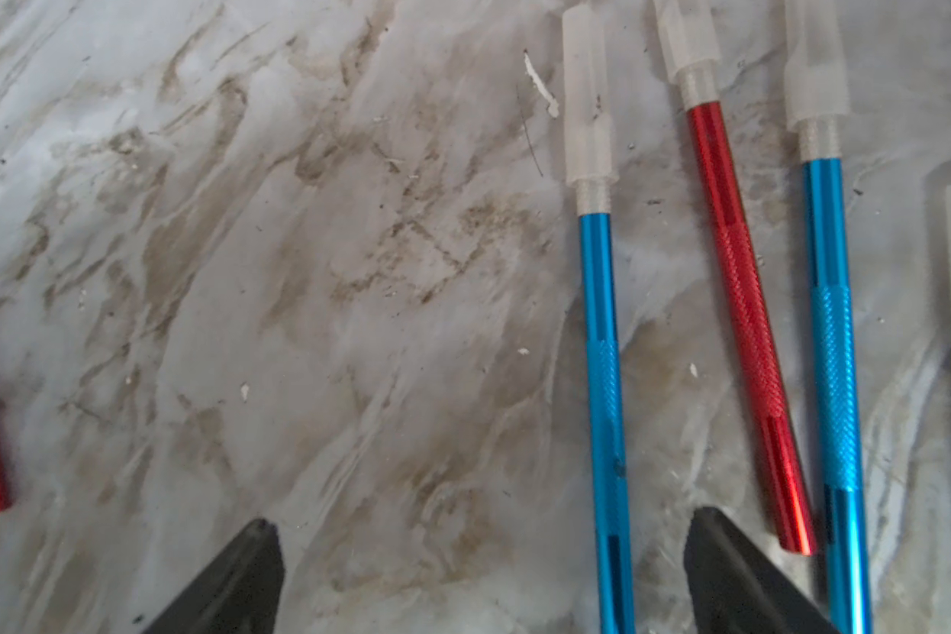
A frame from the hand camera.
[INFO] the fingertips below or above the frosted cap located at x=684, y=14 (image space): below
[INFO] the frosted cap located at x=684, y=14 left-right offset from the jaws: 5 centimetres to the right
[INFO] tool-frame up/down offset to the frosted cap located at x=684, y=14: 8 centimetres up
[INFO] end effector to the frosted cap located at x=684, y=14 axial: 7 centimetres
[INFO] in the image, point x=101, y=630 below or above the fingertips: below
